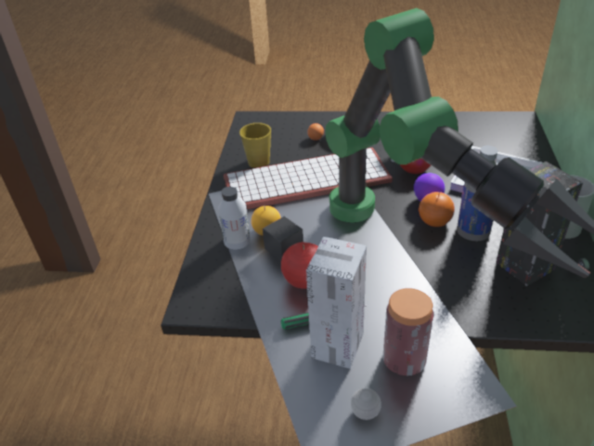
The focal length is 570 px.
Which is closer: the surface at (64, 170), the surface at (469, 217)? surface at (469, 217)
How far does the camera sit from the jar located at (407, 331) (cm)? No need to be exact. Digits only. 81
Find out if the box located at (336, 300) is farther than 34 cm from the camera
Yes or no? Yes
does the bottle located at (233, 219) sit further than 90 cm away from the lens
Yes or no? Yes
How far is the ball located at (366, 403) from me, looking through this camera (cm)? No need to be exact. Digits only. 81
